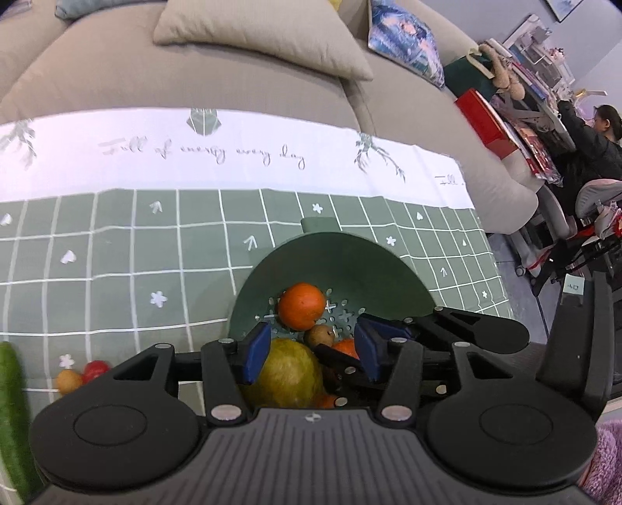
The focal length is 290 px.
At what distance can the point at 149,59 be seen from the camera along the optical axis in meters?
0.353

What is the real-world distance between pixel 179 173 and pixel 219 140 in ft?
0.254

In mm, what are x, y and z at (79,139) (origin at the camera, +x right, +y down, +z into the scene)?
(-288, -143, 254)

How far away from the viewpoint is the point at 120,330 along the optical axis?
200 millimetres

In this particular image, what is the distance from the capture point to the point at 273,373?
0.613 ft

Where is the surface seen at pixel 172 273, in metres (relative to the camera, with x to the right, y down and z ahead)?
(-0.126, 0.018, 0.242)

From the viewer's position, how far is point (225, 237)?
281 mm

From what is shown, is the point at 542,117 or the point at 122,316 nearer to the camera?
the point at 122,316

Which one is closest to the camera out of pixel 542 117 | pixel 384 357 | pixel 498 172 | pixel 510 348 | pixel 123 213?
pixel 384 357

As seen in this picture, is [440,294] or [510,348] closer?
[510,348]

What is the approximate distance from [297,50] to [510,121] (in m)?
1.014

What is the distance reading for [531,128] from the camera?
1.030 metres

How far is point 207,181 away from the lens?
1.006ft

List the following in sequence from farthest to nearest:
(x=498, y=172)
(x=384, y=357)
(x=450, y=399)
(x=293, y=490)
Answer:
1. (x=498, y=172)
2. (x=384, y=357)
3. (x=450, y=399)
4. (x=293, y=490)

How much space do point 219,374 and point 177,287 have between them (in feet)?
0.613

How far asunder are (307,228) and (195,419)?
0.932 feet

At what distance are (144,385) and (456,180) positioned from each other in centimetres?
63.5

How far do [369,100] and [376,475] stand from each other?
0.666 metres

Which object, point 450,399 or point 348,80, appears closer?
point 450,399

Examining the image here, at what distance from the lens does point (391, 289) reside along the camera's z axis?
275 mm

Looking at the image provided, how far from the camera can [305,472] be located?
42 millimetres

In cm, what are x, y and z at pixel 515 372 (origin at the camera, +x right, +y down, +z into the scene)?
(6.1, 3.5, 6.5)

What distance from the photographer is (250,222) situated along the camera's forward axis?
30.1cm
